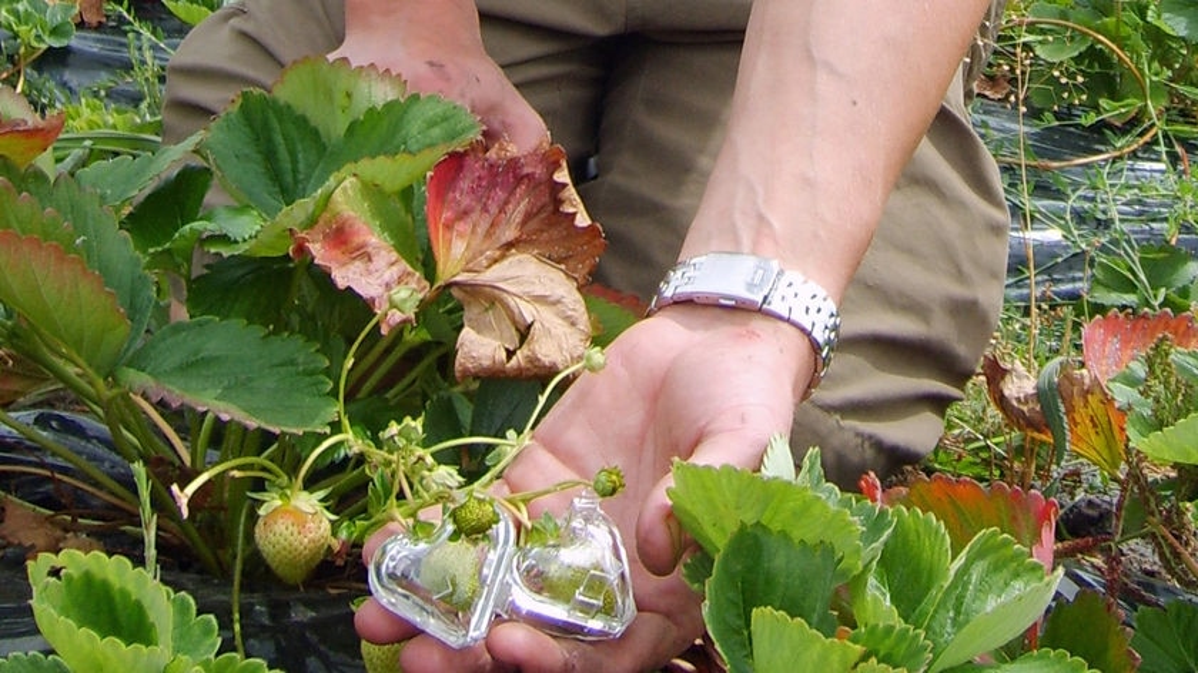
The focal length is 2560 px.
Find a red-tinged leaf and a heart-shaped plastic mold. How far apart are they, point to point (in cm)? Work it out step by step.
Red-tinged leaf: pixel (508, 211), depth: about 96.2 cm
Heart-shaped plastic mold: pixel (445, 579), depth: about 82.9 cm
Difference across the image: about 12.7 cm
Depth difference = 96.2 - 82.9 = 13.3 cm
Distance = sqrt(difference across the image^2 + depth difference^2) = sqrt(12.7^2 + 13.3^2) = 18.4 cm
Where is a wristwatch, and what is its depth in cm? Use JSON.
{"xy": [756, 295], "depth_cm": 97.8}
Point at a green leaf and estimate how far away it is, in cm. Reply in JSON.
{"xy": [234, 375], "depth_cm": 91.5}
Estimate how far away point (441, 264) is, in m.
0.954
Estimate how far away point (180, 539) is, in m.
1.048
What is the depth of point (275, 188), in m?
0.984
